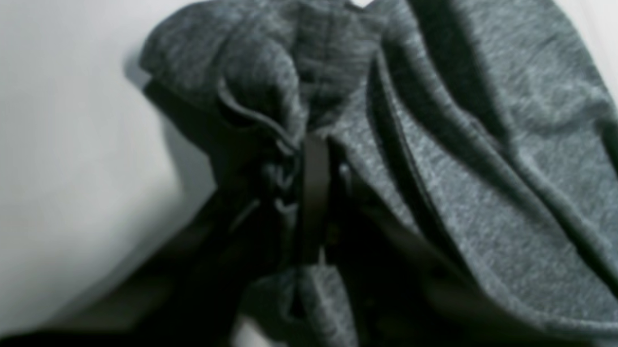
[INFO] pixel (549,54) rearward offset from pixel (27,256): 3.9 inches
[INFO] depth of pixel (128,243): 4.4 inches
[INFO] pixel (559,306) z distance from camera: 7.0 inches
